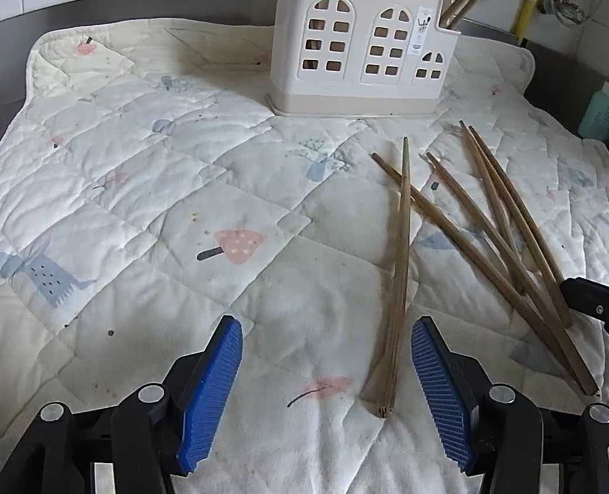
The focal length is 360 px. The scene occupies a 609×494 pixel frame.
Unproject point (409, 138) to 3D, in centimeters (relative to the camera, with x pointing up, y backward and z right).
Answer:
(10.4, -32.2, 10.0)

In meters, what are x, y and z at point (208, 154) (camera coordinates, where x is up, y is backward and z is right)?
(0.069, -0.259, -0.073)

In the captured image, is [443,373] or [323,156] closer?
[443,373]

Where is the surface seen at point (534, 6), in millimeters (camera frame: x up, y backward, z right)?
(429, -431, 404)

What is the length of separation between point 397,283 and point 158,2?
41.8 cm

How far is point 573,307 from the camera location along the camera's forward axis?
17.8cm

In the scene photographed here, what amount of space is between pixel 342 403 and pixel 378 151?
218mm

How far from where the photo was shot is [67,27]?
31.6cm

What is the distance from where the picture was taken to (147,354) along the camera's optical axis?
0.472ft

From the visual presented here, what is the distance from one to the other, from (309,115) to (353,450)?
11.36 inches

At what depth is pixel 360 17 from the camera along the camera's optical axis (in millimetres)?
266

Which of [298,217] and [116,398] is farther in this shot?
[298,217]

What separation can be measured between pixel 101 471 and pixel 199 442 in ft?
0.255

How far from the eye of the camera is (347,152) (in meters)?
0.285

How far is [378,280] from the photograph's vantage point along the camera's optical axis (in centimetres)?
19.1

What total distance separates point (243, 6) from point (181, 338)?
0.401 m

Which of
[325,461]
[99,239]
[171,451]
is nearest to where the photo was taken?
[171,451]

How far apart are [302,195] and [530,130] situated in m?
0.378

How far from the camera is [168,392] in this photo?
7.7cm

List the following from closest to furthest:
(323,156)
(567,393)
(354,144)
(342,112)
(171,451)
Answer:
(171,451)
(567,393)
(323,156)
(354,144)
(342,112)

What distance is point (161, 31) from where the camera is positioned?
1.152ft

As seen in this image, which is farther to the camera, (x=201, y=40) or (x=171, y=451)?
(x=201, y=40)

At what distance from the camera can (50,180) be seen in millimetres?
219
